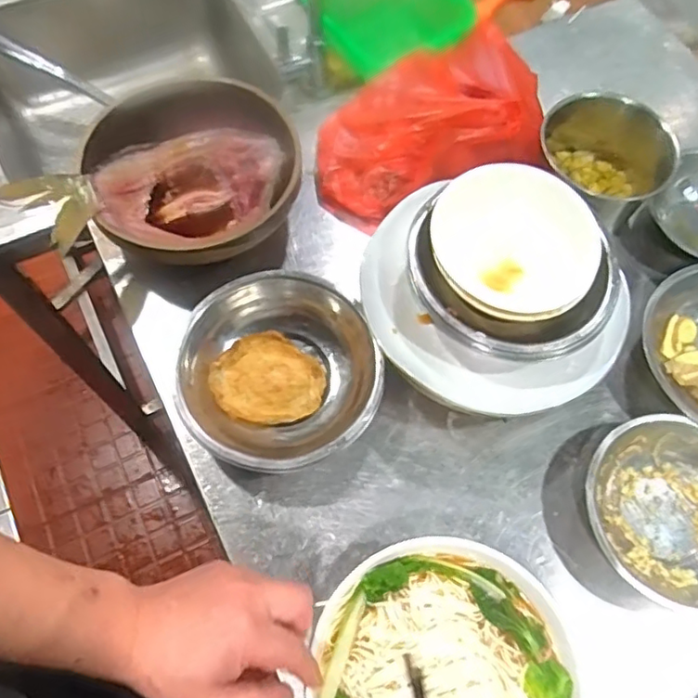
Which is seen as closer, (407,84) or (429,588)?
(429,588)

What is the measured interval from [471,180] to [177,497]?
105.8cm

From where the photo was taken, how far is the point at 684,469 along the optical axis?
559mm

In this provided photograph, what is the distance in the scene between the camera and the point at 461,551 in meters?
0.478

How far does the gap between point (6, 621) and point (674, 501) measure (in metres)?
0.544

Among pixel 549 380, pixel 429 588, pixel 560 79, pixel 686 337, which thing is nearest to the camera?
pixel 429 588

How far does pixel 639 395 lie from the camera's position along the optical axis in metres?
0.614

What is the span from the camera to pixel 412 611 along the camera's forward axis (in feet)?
1.492

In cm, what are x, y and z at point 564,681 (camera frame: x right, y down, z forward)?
(15.6, 24.0, 43.2)

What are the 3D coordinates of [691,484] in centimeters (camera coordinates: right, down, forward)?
(32.0, 12.7, 55.8)

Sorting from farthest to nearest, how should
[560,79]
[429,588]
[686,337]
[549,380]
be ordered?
[560,79], [686,337], [549,380], [429,588]

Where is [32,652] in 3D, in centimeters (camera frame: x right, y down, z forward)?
(-17.6, 16.9, 33.2)

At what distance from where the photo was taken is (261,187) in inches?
25.03

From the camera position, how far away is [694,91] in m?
0.794

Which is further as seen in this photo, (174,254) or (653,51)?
(653,51)

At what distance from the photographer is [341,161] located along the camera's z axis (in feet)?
2.178

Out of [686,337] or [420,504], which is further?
[686,337]

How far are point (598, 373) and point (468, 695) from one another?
0.941 feet

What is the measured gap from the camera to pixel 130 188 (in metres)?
0.646

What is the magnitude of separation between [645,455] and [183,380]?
0.437m

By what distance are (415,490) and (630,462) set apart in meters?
0.205

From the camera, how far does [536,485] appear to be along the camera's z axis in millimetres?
564

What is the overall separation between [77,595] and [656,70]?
0.904 m
